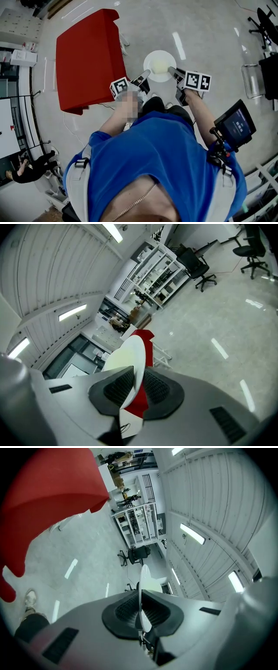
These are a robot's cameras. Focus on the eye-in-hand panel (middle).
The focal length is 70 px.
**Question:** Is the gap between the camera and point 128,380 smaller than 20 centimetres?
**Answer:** yes

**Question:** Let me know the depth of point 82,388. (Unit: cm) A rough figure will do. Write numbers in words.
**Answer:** five centimetres

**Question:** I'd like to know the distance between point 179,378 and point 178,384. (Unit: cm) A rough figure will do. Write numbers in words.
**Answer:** one centimetre

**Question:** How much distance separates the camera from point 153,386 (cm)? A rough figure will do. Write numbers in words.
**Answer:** eight centimetres

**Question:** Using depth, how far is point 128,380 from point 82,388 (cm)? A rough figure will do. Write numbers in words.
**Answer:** six centimetres

